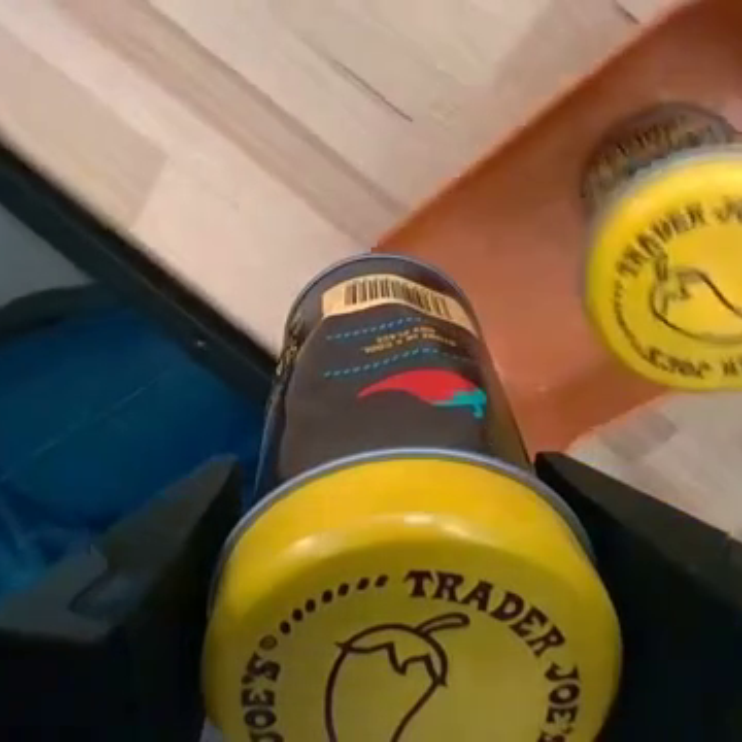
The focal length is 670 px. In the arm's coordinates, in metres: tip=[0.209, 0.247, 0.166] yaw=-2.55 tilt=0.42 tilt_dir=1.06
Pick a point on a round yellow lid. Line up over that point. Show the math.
Round yellow lid: at (413, 557)
Spot straight below the gripper: (396, 483)
Gap right in the image: about 0.011 m
Gap up in the image: about 0.022 m (measured in the arm's xy plane; from this camera angle, the point appears below the landing spot)
Image right, in the arm's axes = (cos(yaw), sin(yaw)) = (cos(-2.55), sin(-2.55)) = (-0.830, -0.558)
Image up, in the arm's axes = (-sin(yaw), cos(yaw)) = (0.558, -0.830)
Move = gap right * image right + gap up * image up = 0.011 * (-0.830, -0.558) + 0.022 * (0.558, -0.830) = (0.003, -0.024) m
Goal = tip + move = (0.209, 0.247) + (0.003, -0.024) = (0.212, 0.223) m
Distance to move = sqrt(0.003^2 + (-0.024)^2) = 0.024 m
Lined up before the move (within 0.02 m)? 0.024 >= 0.02, so no
